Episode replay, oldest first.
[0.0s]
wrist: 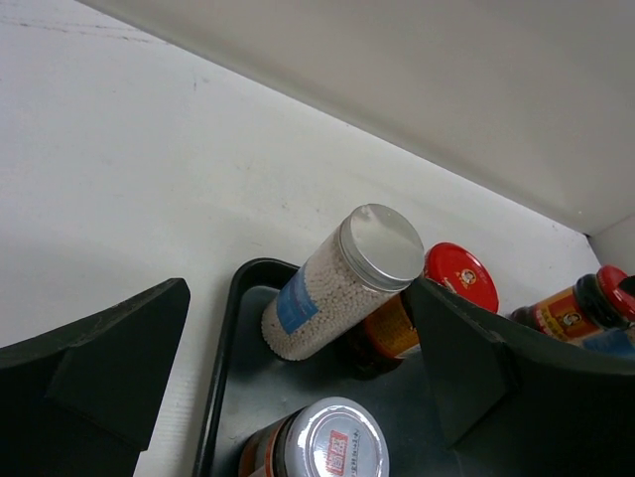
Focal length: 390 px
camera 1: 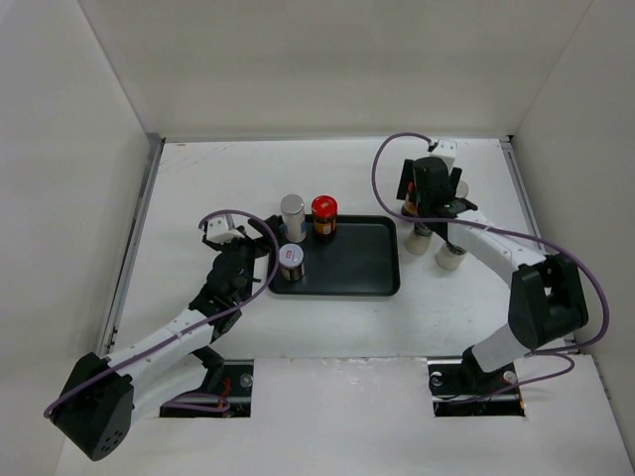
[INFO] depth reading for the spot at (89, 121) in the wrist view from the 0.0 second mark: 14.6 in
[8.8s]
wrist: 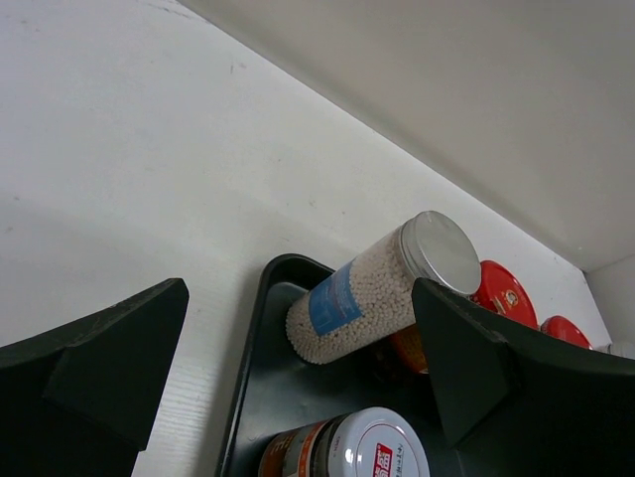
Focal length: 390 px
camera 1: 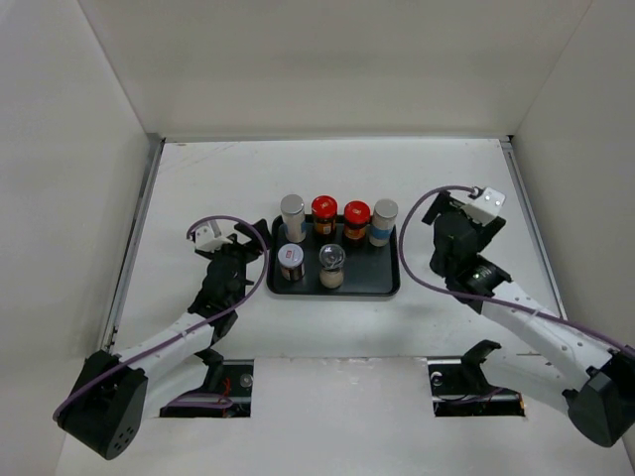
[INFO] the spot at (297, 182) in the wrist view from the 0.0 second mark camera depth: 18.2 in
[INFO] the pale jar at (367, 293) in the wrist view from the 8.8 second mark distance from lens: 9.8 in
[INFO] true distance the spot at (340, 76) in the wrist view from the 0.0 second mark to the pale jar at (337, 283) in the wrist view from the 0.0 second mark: 16.5 in
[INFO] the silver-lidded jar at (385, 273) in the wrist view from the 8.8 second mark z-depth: 9.3 in
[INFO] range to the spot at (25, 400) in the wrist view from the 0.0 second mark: 2.6 in
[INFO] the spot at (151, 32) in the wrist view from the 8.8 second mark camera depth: 16.0 in
